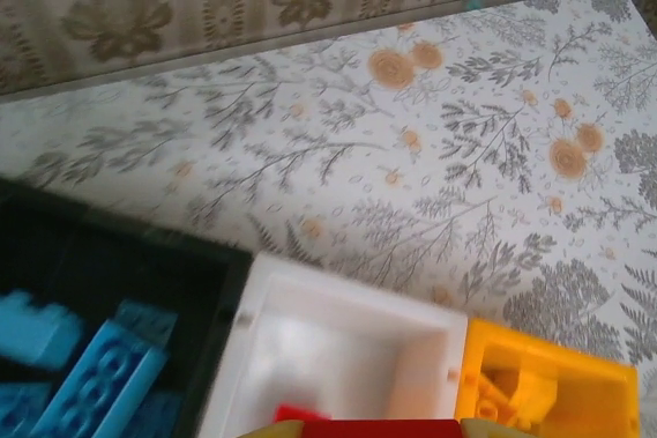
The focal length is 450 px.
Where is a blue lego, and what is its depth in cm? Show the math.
Pixel: (39, 336)
Endpoints: (23, 363), (45, 306)
Span in pixels = sqrt((45 - 23)^2 + (363 - 306)^2) = 61 px
Actual span ≈ 2.6 cm
Depth = focal length * actual span / span in pixels = 450 * 2.6 / 61 = 19.2 cm
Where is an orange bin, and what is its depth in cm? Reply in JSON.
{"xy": [570, 398], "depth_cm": 30.6}
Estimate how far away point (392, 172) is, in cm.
35.5
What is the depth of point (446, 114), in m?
0.387
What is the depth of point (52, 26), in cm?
27.7
